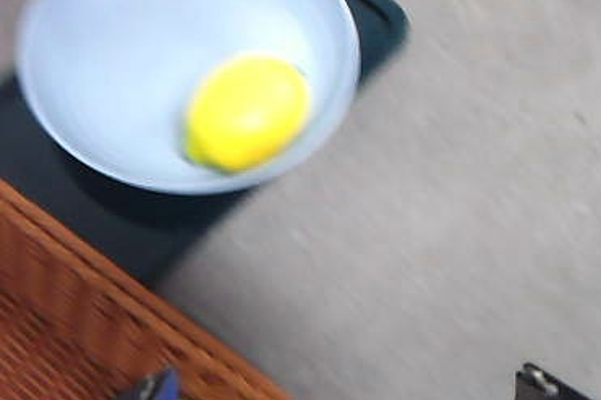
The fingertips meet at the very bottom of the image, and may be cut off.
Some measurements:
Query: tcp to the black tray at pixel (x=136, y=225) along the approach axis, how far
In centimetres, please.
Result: Approximately 29.1 cm
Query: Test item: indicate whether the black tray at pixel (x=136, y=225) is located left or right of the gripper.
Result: Left
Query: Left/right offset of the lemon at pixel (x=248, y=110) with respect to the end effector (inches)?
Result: Left 2.2 in
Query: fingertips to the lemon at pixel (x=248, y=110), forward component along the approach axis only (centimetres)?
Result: Approximately 29.3 cm
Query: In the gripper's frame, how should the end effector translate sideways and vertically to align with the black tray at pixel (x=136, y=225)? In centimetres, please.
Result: Left 12.4 cm / down 7.0 cm
